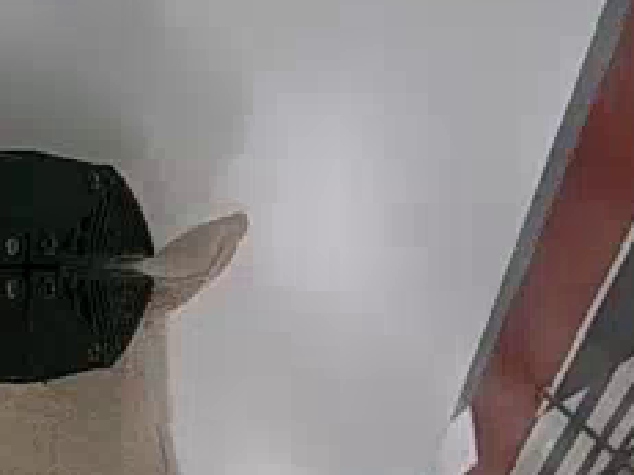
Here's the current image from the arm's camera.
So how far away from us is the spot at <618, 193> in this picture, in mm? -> 2551 mm
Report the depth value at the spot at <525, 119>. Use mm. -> 405 mm
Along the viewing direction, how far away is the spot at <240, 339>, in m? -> 0.370 m
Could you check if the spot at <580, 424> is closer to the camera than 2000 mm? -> nope
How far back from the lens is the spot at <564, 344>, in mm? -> 3195 mm
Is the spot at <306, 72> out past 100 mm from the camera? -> yep
